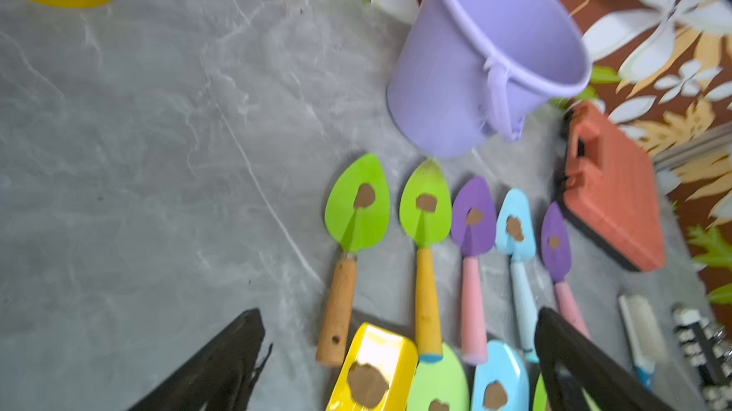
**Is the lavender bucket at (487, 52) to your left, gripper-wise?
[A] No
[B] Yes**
A

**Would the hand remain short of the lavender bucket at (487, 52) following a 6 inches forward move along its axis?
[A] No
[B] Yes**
B

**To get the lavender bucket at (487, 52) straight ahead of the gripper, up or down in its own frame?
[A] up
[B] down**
A

